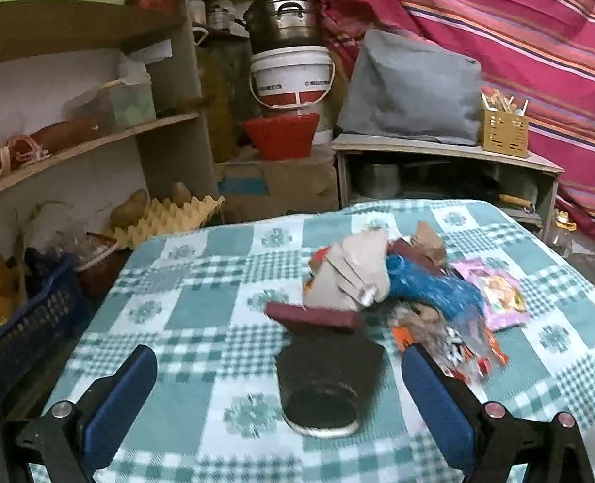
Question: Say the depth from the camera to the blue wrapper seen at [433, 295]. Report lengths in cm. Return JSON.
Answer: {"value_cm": 26.0}

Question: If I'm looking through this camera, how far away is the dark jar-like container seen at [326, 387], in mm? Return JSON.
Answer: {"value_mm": 174}

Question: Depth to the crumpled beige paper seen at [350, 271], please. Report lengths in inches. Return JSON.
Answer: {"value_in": 10.8}

